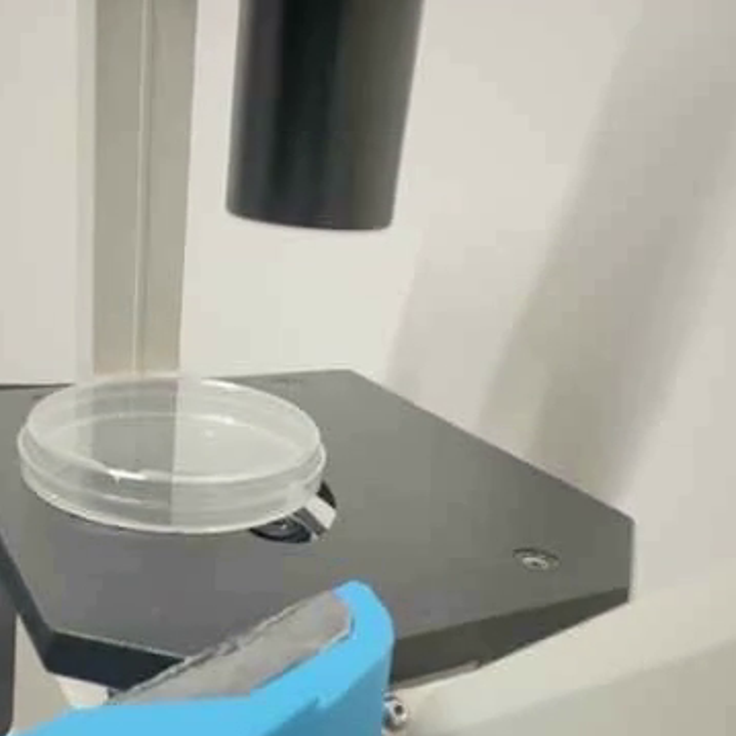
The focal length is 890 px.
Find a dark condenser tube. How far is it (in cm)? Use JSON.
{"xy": [324, 66], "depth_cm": 21.0}
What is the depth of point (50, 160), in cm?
80.9
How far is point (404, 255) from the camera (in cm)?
47.1
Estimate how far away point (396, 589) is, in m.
0.215
